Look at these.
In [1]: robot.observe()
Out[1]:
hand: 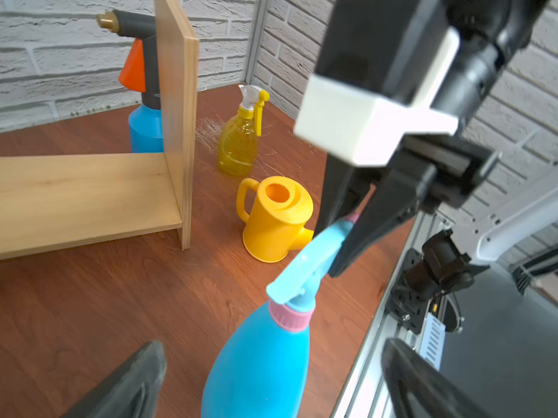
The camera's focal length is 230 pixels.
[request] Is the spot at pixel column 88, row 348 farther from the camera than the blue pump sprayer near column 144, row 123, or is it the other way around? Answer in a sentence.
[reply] Of the pair the spot at pixel column 88, row 348 and the blue pump sprayer near column 144, row 123, the one farther out is the blue pump sprayer near column 144, row 123.
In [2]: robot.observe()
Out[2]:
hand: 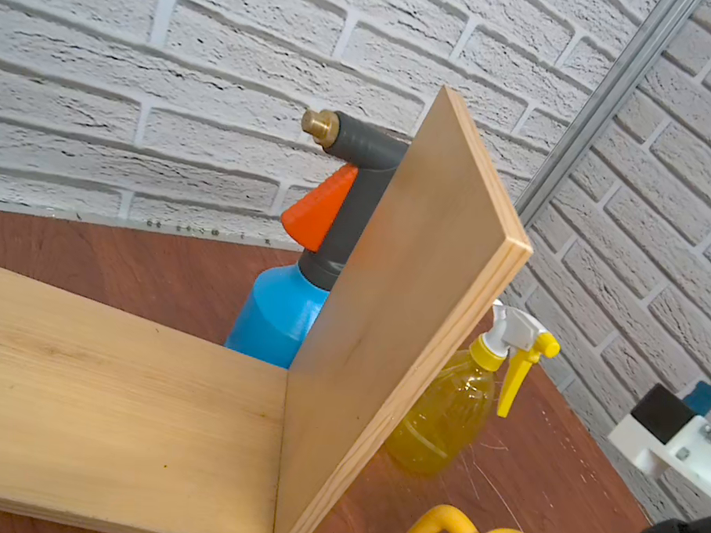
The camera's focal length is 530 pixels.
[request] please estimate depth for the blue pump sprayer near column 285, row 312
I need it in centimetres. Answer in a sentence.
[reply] The blue pump sprayer near column 285, row 312 is at a depth of 41.5 centimeters.
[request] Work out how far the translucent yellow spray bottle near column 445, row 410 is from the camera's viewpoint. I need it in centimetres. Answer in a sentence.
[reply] From where the picture was taken, the translucent yellow spray bottle near column 445, row 410 is about 45.6 centimeters away.
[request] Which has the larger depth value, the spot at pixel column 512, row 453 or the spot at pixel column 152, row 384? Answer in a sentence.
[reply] Seen from the camera, of the spot at pixel column 512, row 453 and the spot at pixel column 152, row 384 the further one is the spot at pixel column 512, row 453.
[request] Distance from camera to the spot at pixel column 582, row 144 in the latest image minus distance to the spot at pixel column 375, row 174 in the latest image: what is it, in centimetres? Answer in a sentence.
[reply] The spot at pixel column 582, row 144 in the latest image sits deeper in the scene than the spot at pixel column 375, row 174 in the latest image, by 42.9 centimeters.
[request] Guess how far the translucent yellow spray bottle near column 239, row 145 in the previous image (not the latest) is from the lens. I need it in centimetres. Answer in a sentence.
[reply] From the lens, the translucent yellow spray bottle near column 239, row 145 in the previous image (not the latest) is about 49.0 centimeters away.
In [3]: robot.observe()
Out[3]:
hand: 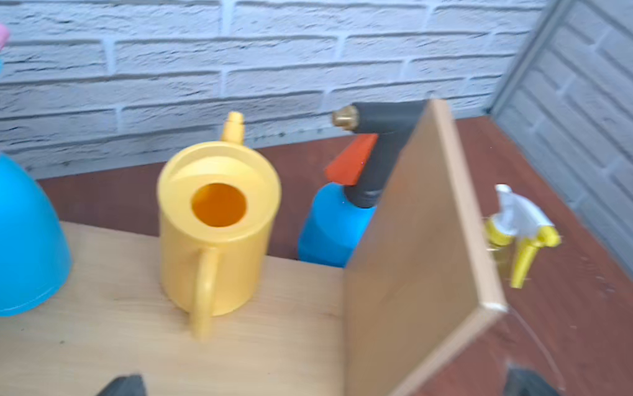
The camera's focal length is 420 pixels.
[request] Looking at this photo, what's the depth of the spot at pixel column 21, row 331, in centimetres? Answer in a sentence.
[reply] Looking through the camera, the spot at pixel column 21, row 331 is about 35.3 centimeters away.
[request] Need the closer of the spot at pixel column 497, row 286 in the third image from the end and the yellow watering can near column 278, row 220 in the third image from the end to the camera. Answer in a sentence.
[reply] Of the two, the spot at pixel column 497, row 286 in the third image from the end and the yellow watering can near column 278, row 220 in the third image from the end, the one nearest the camera is the yellow watering can near column 278, row 220 in the third image from the end.
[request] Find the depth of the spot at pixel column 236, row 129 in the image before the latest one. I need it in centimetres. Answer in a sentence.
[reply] The spot at pixel column 236, row 129 in the image before the latest one is at a depth of 59.3 centimeters.
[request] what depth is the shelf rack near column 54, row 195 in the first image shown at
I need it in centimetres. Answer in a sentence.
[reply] The image puts the shelf rack near column 54, row 195 in the first image shown at a depth of 30.0 centimeters.
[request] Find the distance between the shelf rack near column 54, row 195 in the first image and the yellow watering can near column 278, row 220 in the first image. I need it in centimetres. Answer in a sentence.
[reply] A straight line from the shelf rack near column 54, row 195 in the first image to the yellow watering can near column 278, row 220 in the first image would be 29.7 centimeters long.
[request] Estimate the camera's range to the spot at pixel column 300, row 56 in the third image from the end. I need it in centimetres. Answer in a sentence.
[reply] From the look of it, the spot at pixel column 300, row 56 in the third image from the end is 74.0 centimeters from the camera.
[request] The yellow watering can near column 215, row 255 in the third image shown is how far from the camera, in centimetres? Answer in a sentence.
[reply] The image puts the yellow watering can near column 215, row 255 in the third image shown at a depth of 31.0 centimeters.
